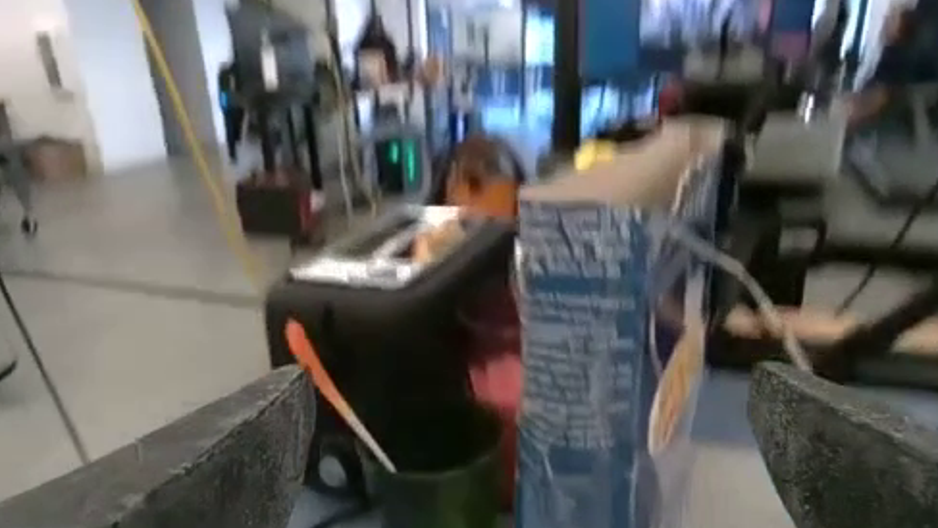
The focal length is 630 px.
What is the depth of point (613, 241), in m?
0.249
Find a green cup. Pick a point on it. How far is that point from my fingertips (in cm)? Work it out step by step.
Where the fingertips would meet: at (536, 400), depth ≈ 11.0 cm
Green cup: at (434, 515), depth ≈ 34.3 cm
Forward = object depth - fingertip depth = 34.3 - 11.0 = 23.3 cm
Right of the fingertips ≈ -3.5 cm
Down from the fingertips ≈ 10.4 cm
Straight-line distance = sqrt(forward^2 + right^2 + down^2) = sqrt(23.3^2 + (-3.5)^2 + 10.4^2) = 25.8 cm
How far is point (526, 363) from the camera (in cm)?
28.3
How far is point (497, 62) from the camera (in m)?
4.614
